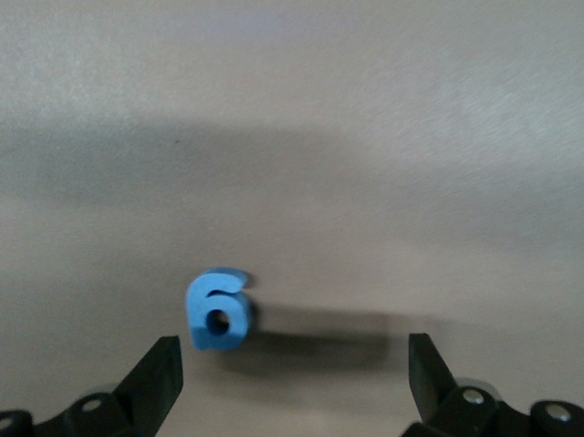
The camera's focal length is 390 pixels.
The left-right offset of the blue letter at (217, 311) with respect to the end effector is 3.2 centimeters to the left.
